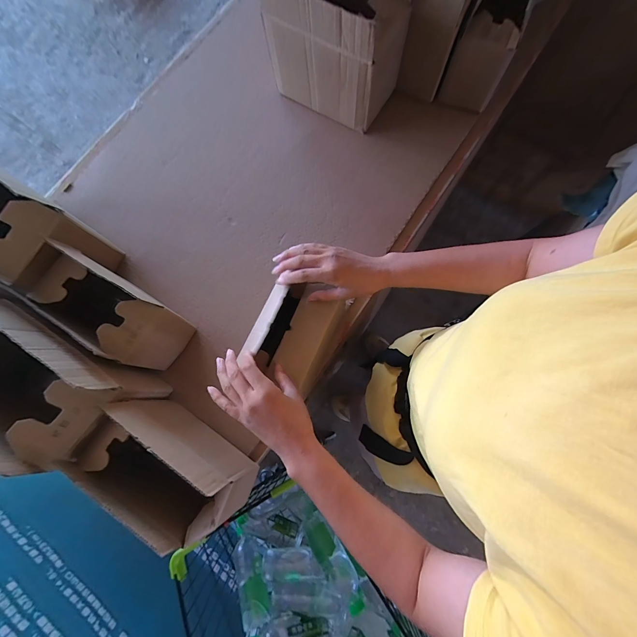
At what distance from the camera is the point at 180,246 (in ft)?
1.947

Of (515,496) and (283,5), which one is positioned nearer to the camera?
(515,496)

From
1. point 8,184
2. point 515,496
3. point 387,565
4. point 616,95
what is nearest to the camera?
point 515,496

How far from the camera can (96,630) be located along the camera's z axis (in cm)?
53.8

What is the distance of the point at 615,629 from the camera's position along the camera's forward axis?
0.473ft

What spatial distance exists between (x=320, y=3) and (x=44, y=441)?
67.8 cm

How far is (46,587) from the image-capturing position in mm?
532

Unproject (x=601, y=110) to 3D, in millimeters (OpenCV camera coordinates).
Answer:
(724, -531, 768)

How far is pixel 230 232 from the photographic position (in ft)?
1.963

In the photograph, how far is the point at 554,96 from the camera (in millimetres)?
762

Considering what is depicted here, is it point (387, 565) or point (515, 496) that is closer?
point (515, 496)

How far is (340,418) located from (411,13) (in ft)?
3.740

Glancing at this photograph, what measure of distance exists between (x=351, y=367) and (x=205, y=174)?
86.5 cm

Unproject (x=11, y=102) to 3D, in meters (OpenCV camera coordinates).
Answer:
(-1.165, -0.820, 1.140)

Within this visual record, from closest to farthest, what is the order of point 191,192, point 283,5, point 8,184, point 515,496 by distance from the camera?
point 515,496 < point 8,184 < point 283,5 < point 191,192

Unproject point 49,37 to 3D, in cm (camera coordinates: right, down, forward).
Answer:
(-100.9, -105.4, 112.5)

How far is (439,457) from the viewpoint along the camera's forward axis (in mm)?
251

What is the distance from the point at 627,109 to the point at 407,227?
68.6 centimetres

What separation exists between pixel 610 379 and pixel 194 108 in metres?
0.770

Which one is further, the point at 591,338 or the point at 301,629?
the point at 301,629

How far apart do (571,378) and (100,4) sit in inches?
70.39

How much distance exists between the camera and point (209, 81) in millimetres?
627

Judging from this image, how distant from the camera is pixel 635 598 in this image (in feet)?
0.466
